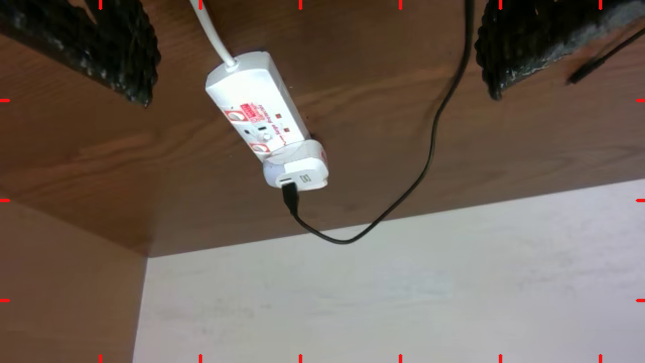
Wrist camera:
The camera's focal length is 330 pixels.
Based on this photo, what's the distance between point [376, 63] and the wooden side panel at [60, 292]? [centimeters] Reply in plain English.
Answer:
59.3 cm
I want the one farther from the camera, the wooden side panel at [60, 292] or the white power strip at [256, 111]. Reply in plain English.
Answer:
I'd go with the wooden side panel.
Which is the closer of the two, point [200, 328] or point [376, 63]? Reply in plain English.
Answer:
Point [376, 63] is closest.
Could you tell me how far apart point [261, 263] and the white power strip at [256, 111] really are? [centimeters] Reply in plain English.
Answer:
About 41.3 cm apart.
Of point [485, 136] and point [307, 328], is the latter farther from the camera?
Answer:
Yes
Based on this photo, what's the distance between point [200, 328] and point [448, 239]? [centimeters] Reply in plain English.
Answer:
approx 49.0 cm
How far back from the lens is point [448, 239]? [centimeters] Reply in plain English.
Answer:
Close to 57.7 cm.
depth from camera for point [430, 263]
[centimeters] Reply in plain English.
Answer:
Maybe 56.6 cm.
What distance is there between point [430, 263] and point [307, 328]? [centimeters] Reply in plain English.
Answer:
Just about 24.1 cm.
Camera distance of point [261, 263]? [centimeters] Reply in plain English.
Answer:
I'd estimate 64.7 cm.
